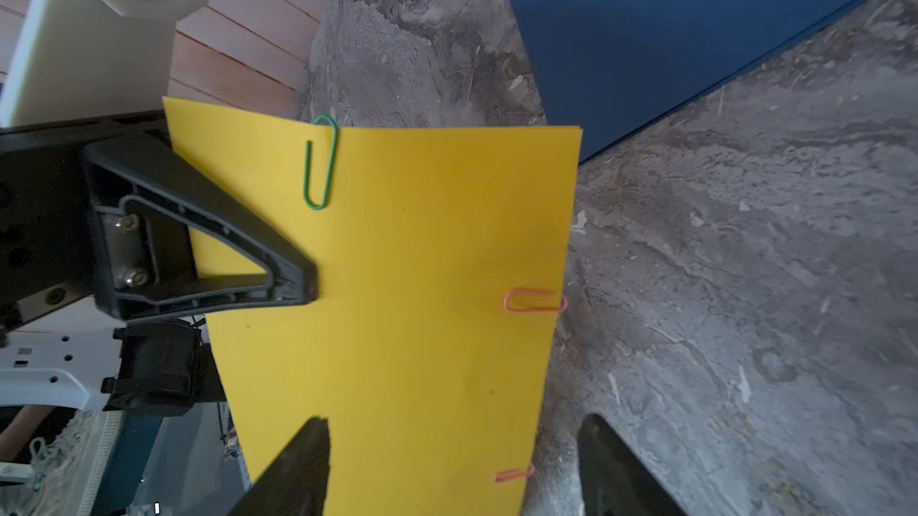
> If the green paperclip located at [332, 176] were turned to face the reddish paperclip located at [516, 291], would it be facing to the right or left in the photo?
right
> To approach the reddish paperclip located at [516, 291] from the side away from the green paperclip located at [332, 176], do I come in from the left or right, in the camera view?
right
